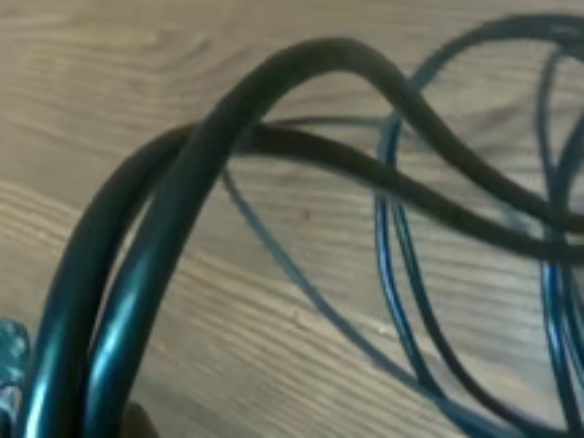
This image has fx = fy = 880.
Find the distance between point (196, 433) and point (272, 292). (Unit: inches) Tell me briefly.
Roughly 3.2 in in a straight line.

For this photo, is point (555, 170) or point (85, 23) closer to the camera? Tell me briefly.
Looks like point (555, 170).

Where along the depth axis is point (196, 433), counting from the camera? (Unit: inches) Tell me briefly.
Close to 18.2 in.

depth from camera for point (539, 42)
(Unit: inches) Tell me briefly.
Maybe 16.9 in.

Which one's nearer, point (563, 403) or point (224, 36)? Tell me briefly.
Going with point (563, 403).

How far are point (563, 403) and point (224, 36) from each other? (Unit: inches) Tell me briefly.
Around 10.3 in.

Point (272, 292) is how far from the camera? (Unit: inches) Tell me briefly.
Maybe 18.2 in.

